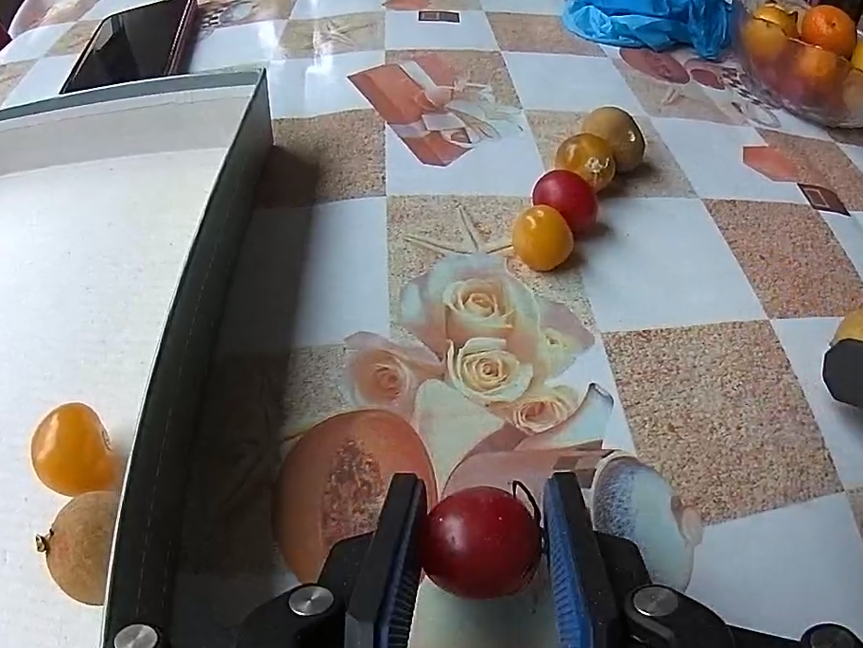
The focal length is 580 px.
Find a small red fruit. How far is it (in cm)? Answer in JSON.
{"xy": [565, 190], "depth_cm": 19.4}
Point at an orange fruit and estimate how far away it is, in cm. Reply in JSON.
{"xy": [828, 28], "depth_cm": 28.7}
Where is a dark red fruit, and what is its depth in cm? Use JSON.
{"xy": [476, 541], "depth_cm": 10.5}
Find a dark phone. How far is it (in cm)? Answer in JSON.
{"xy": [146, 41], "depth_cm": 28.4}
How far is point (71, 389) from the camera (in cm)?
14.3
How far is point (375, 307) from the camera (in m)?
0.177
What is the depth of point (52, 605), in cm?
10.4
